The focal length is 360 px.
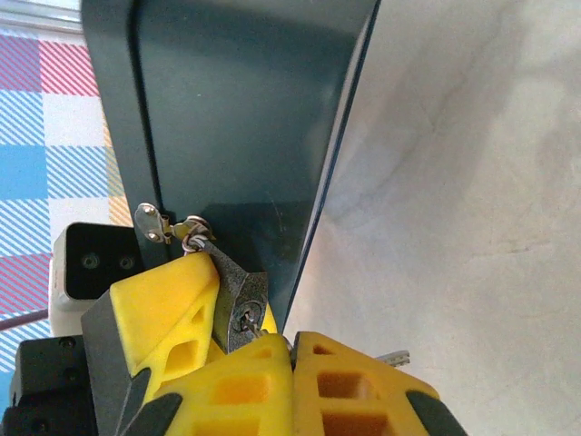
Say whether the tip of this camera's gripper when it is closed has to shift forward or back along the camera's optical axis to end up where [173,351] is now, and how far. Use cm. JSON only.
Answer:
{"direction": "forward", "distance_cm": 2.2}

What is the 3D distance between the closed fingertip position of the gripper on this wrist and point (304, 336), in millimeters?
10

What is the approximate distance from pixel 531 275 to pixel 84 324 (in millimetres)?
178

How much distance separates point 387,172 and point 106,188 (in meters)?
0.544

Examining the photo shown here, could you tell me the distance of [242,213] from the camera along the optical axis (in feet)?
0.381

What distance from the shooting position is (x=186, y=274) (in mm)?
119

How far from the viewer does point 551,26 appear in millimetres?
132

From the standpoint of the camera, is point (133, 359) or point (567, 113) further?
point (567, 113)

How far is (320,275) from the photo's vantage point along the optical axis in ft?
0.969

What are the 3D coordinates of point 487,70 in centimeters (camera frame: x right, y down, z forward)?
(8.8, -6.5, 15.5)

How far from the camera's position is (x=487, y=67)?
155 mm

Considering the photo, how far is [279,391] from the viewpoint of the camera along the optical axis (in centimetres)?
6.4

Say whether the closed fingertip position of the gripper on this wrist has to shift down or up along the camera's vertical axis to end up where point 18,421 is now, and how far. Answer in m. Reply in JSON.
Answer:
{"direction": "down", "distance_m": 0.037}

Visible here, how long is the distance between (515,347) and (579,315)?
0.102ft

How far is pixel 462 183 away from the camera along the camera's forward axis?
0.559 ft

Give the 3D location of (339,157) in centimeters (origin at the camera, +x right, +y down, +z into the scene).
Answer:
(3.9, -4.5, 26.0)

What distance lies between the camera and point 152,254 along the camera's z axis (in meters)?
0.153

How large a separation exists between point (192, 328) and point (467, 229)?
0.132 metres

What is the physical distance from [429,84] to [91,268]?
0.198 meters

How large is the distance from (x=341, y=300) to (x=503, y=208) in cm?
14.4

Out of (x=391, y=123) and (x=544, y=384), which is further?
(x=391, y=123)

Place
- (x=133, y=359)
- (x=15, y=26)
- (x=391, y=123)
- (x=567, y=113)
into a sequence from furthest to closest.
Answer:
(x=15, y=26) > (x=391, y=123) > (x=567, y=113) > (x=133, y=359)

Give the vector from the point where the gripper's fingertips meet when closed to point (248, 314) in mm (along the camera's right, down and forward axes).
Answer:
(-14, -3, 26)

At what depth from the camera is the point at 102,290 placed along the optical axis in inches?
7.05

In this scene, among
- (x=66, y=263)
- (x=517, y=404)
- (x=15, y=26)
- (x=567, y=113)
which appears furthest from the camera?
(x=15, y=26)

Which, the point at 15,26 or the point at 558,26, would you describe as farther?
the point at 15,26

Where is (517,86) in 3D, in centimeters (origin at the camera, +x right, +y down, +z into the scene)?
(9.4, -5.4, 14.4)
